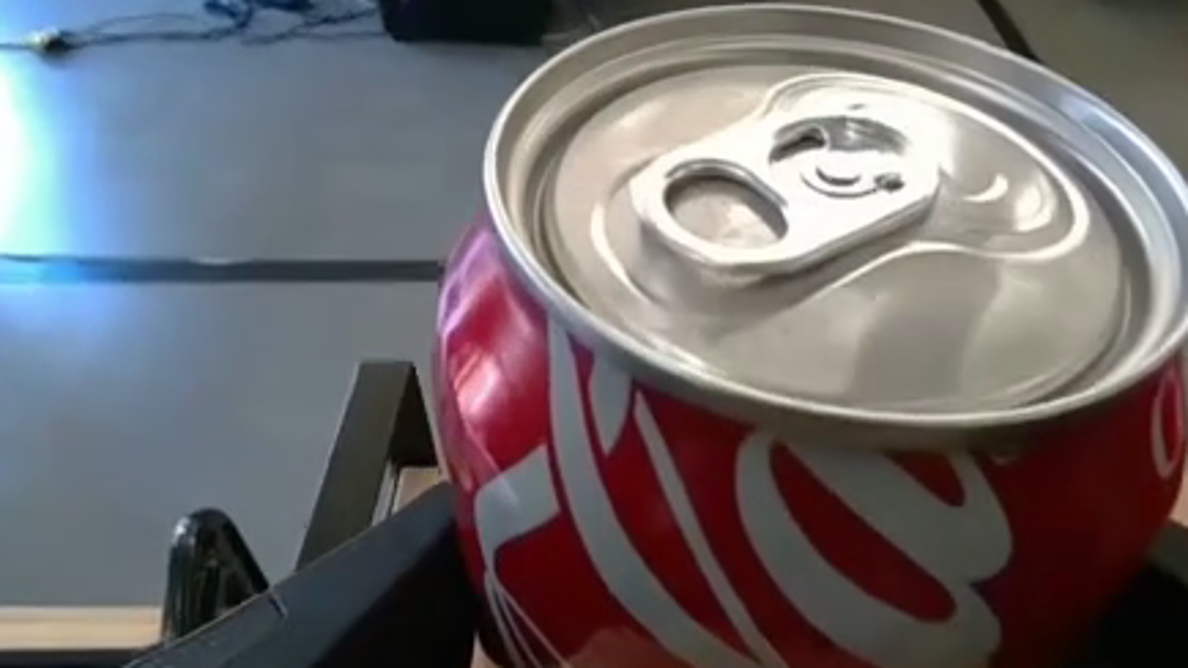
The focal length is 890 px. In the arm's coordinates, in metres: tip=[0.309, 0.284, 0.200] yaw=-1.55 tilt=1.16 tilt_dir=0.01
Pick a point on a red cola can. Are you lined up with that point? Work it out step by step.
Red cola can: pixel (822, 420)
Going straight down, the gripper lands at: (745, 525)
Error right in the image: about 0.000 m
Error up in the image: about -0.022 m, after correcting for the viewing angle (in raw pixels, the point is above the landing spot)
Image right, in the arm's axes = (cos(yaw), sin(yaw)) = (cos(-1.55), sin(-1.55)) = (0.021, -1.000)
Image up, in the arm's axes = (-sin(yaw), cos(yaw)) = (1.000, 0.021)
Move = error right * image right + error up * image up = 0.000 * (0.021, -1.000) + (-0.022) * (1.000, 0.021) = (-0.022, 0.000) m
New position = tip + move = (0.309, 0.284) + (-0.022, 0.000) = (0.287, 0.284) m
Length of the move = sqrt((-0.022)^2 + 0.000^2) = 0.022 m
Lined up (within 0.02 m)? 0.022 >= 0.02, so no
